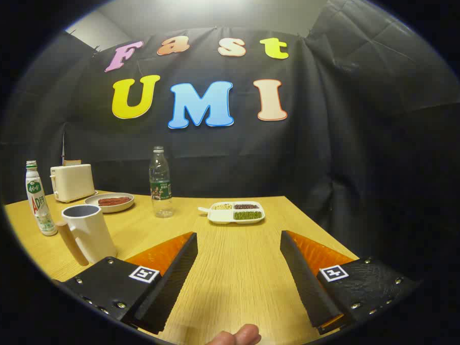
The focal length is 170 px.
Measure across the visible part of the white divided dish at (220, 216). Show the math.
Actual size ~ 15.0 cm
Edge pixels: (207, 213), (264, 212)
Apparent size = sqrt((264 - 207)**2 + (213 - 212)**2) = 57 px
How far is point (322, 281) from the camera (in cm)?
6.1
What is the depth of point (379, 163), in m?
0.605
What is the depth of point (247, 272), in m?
0.198
